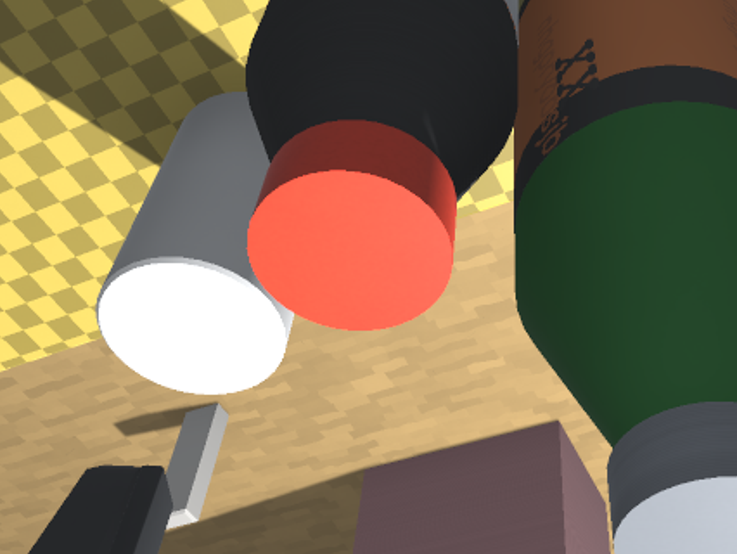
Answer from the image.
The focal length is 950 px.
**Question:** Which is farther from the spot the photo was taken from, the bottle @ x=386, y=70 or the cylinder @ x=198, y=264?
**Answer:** the cylinder

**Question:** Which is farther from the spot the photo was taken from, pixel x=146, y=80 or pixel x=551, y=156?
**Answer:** pixel x=146, y=80

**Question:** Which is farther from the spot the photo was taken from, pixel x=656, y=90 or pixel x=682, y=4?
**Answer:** pixel x=682, y=4

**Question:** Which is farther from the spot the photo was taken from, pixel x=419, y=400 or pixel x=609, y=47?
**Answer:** pixel x=419, y=400

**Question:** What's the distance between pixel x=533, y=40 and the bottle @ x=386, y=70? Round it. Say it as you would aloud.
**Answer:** eight centimetres

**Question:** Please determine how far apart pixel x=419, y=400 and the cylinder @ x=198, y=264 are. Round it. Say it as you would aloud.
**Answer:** one hundred twenty-seven centimetres

